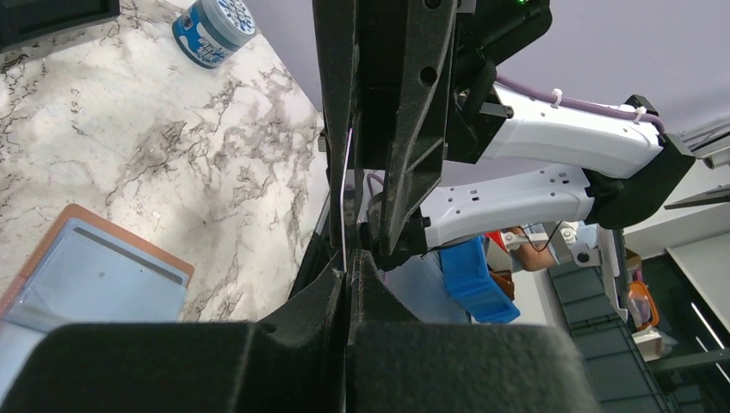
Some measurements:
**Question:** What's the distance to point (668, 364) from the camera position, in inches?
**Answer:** 92.7 in

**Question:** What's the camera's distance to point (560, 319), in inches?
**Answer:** 94.2 in

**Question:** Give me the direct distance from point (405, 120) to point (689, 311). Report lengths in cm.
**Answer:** 337.7 cm

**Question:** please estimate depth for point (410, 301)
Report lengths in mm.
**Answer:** 704 mm

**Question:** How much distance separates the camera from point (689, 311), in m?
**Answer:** 2.586 m

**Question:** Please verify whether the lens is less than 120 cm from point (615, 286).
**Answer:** yes

